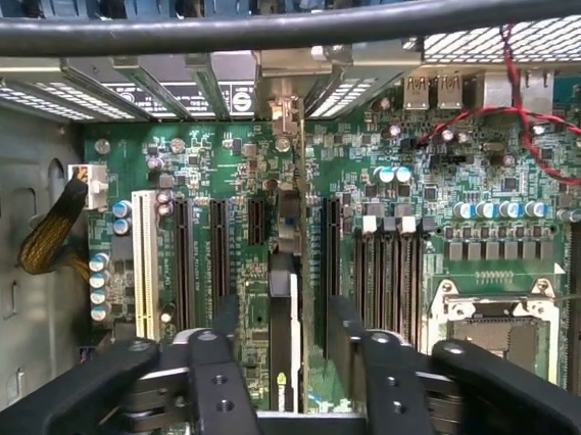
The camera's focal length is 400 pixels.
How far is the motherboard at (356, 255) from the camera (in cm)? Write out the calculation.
Real span ≈ 27.4 cm
Edge pixels: (91, 279), (573, 237)
Span in pixels = √((573 - 91)² + (279 - 237)²) = 484 px
Depth = focal length × real span / span in pixels = 400 × 27.4 / 484 = 22.6 cm
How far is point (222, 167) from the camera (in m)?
0.226
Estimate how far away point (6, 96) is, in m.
0.140
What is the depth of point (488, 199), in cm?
22.7
